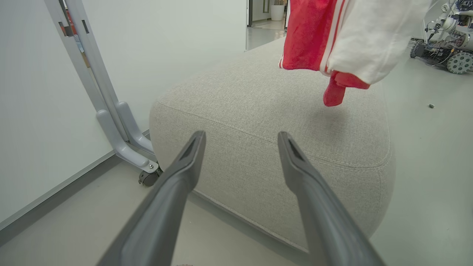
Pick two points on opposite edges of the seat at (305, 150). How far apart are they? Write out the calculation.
True span ≈ 48.3 cm
Endpoints: (172, 87), (392, 191)
Apparent span = √((392 - 172)² + (191 - 87)²) = 243 px
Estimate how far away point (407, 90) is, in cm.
123.8
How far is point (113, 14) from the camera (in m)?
0.532
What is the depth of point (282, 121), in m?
0.322
